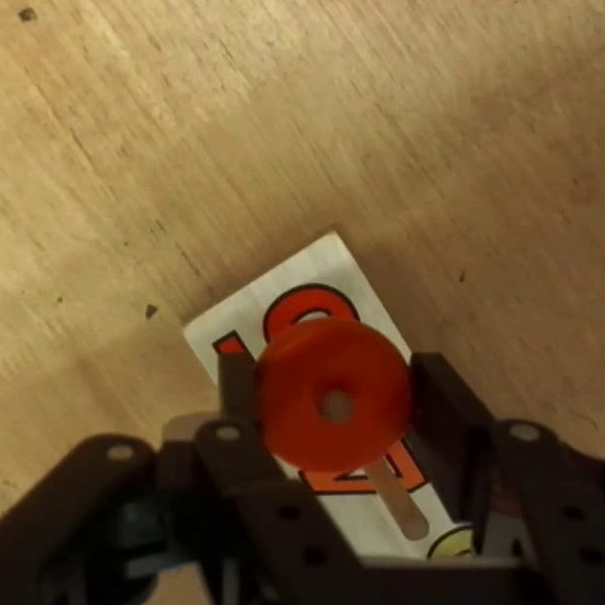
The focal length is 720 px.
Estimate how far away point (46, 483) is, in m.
0.110
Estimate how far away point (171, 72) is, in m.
0.209
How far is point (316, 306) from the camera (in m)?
0.214
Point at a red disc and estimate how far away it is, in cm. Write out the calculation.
Pixel: (333, 373)
Edges: (330, 318), (339, 472)
Apparent size = √((339 - 330)² + (472 - 318)²) = 154 px
True size ≈ 3.5 cm
Distance = focal length × true size / apparent size = 720 × 3.5 / 154 = 16.4 cm
